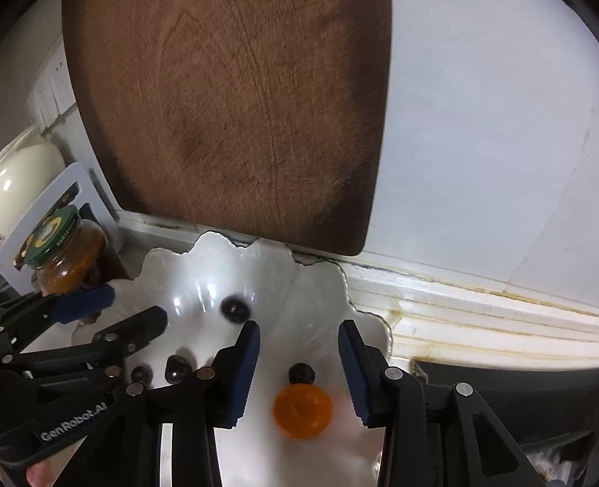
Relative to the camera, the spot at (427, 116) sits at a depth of 11.5 cm.
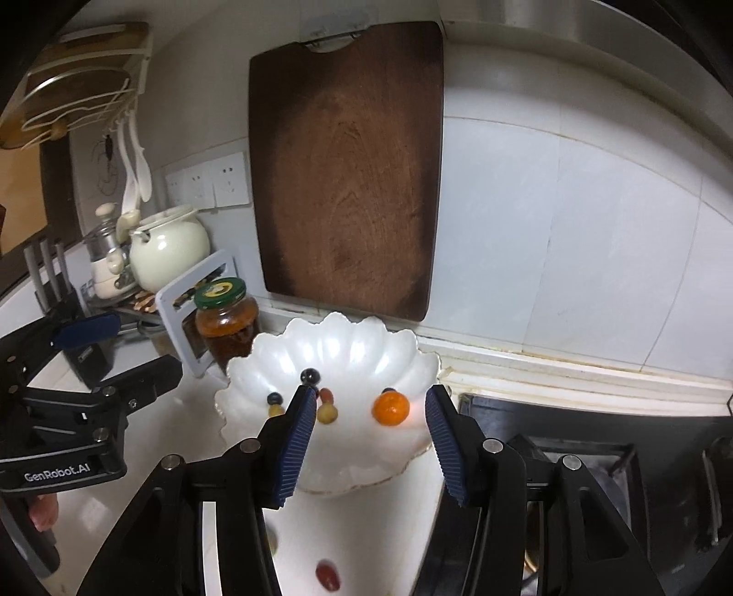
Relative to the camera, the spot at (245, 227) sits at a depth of 43.8 cm.
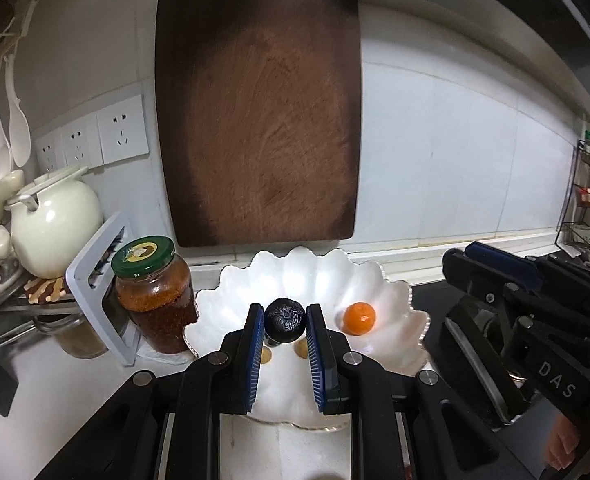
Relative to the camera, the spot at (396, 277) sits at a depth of 43.8 cm.
